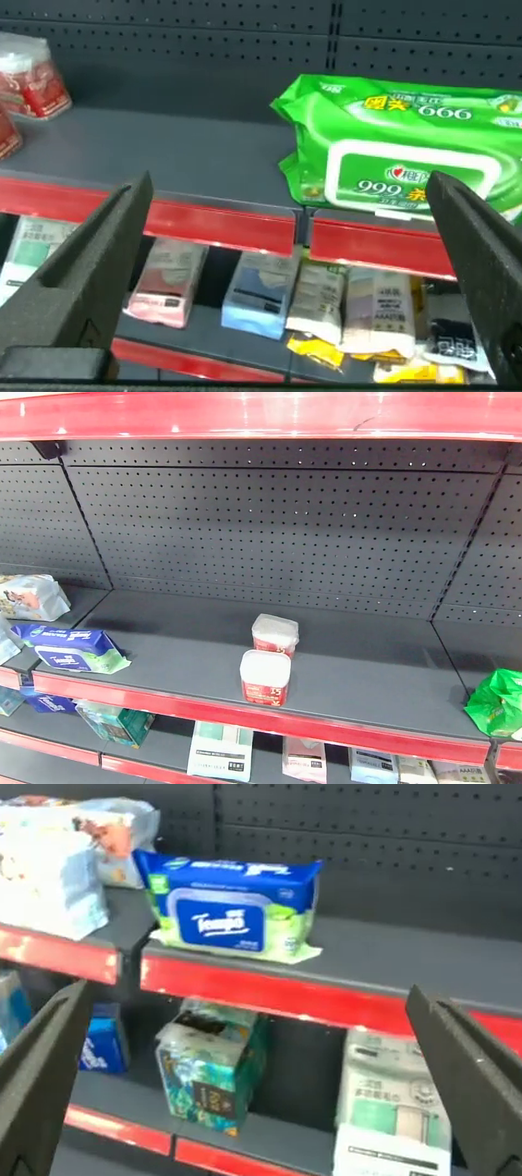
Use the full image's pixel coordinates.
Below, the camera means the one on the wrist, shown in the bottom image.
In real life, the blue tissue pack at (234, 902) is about 17cm long.
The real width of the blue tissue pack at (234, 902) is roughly 10cm.
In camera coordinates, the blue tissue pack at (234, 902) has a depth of 40cm.
